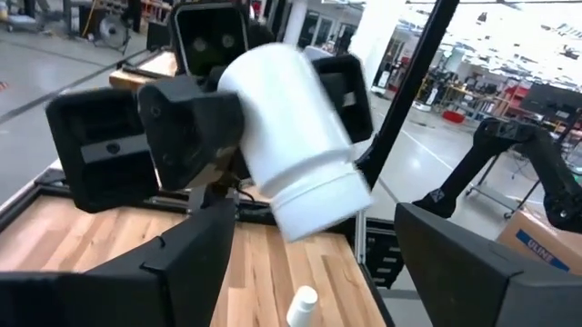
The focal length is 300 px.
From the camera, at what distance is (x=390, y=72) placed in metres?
4.921

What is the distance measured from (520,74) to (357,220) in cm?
532.1

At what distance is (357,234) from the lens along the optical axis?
2.595 ft

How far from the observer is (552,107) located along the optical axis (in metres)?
3.225

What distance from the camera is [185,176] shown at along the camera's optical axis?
152mm

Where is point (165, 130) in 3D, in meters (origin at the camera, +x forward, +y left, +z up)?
(0.151, 0.065, 0.018)

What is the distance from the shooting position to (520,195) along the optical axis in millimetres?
3909

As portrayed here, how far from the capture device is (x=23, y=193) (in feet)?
1.960

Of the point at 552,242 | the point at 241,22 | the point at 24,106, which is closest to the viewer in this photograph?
the point at 241,22

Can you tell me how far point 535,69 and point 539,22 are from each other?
66.2 centimetres

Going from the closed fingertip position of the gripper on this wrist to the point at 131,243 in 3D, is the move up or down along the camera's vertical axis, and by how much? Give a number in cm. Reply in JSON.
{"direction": "down", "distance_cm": 13.8}

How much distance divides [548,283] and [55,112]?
0.639 feet

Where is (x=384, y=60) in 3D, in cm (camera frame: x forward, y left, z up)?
(487.5, -151.3, 175.9)

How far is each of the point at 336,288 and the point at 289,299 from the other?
122mm

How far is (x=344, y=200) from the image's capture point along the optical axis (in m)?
0.101

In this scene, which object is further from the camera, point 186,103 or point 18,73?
point 18,73

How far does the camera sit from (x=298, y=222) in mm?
104

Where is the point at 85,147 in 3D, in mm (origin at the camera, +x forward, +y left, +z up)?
(151, 108, 10)

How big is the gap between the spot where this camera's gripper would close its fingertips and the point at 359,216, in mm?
727

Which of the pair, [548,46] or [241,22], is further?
[548,46]

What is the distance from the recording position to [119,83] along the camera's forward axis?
161.7 cm

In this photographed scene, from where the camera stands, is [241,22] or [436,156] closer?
[241,22]

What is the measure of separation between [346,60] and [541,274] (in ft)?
0.575

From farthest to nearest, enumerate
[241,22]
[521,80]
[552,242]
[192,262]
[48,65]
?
[521,80], [48,65], [552,242], [241,22], [192,262]

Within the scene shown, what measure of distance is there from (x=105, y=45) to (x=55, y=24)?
2.509 feet

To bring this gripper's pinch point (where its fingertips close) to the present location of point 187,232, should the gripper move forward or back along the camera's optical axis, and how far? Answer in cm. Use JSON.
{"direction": "back", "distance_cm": 3.1}

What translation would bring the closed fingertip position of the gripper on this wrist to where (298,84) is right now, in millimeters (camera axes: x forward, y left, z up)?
(1, 8, 50)
